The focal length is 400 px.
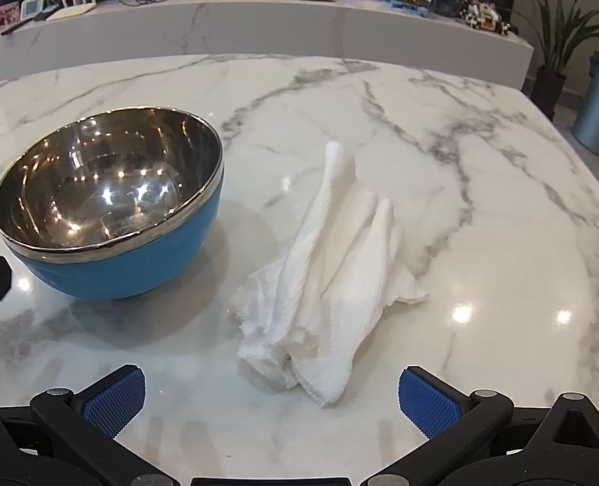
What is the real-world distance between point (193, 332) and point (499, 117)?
0.44 m

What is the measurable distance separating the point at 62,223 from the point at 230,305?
11.3 centimetres

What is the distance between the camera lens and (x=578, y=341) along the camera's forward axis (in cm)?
22.1

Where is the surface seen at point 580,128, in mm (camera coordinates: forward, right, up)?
(1394, 1233, 521)

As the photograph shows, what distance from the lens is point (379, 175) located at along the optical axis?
32.5 centimetres

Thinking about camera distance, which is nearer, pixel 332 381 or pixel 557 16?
pixel 332 381

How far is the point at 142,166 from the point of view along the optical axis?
23.6cm

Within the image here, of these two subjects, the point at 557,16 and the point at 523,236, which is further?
the point at 557,16

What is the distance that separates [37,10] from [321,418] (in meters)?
2.00

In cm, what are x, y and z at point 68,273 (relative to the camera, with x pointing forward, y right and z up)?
(15.9, -10.3, -1.2)

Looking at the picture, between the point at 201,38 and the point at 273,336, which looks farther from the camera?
the point at 201,38

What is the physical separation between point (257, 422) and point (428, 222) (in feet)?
0.62

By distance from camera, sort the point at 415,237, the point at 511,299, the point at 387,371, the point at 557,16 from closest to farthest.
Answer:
the point at 387,371 < the point at 511,299 < the point at 415,237 < the point at 557,16

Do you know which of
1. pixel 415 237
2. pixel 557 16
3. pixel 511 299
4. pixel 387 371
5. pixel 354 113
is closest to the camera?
pixel 387 371

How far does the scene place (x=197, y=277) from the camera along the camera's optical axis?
237 millimetres

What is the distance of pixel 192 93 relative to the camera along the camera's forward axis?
41.9 cm

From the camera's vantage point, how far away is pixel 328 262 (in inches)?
8.25

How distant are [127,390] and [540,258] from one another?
0.29 meters

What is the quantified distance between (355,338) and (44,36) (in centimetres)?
171.6

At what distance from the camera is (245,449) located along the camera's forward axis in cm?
16.8

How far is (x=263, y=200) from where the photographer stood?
0.29 m

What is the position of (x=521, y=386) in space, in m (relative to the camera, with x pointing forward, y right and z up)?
(0.198, 0.130, -0.080)

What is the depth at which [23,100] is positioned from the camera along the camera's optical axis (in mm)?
428
